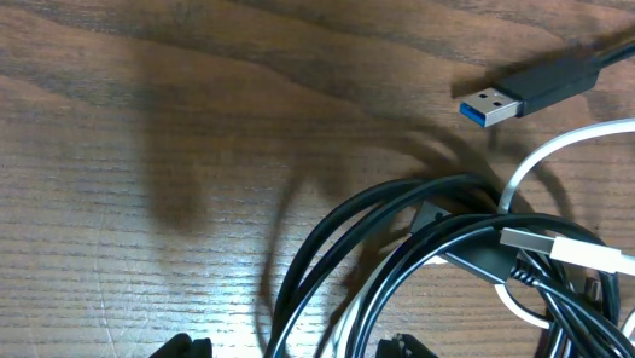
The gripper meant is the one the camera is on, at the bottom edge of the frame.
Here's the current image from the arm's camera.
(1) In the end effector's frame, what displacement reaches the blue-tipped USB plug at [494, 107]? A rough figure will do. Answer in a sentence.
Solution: Getting the fingertips onto the blue-tipped USB plug at [494, 107] requires moving 60 millimeters to the right, 51 millimeters up and 47 millimeters forward.
